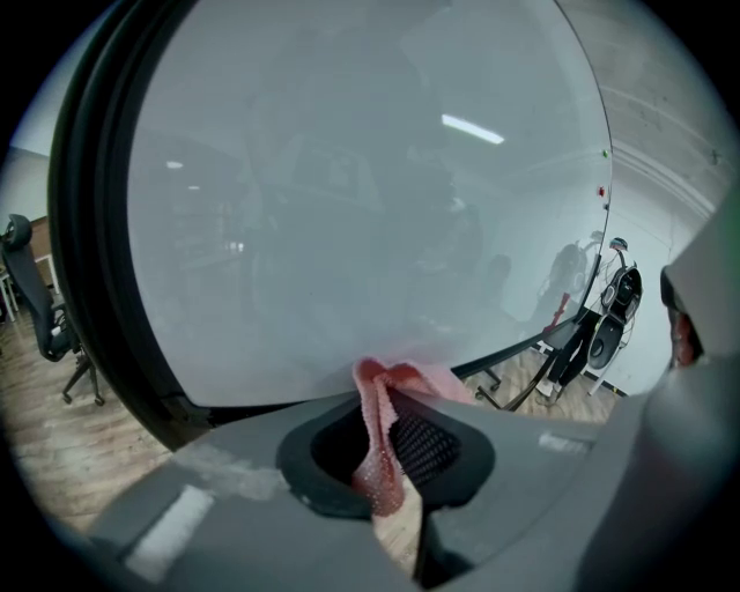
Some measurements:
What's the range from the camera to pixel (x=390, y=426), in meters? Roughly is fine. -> 0.09
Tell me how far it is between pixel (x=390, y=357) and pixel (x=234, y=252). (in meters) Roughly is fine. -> 0.10
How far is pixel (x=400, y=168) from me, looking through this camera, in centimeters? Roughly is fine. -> 6
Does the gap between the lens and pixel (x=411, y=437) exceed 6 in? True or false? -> false
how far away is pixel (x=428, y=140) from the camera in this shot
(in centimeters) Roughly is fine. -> 6
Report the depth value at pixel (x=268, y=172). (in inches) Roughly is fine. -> 2
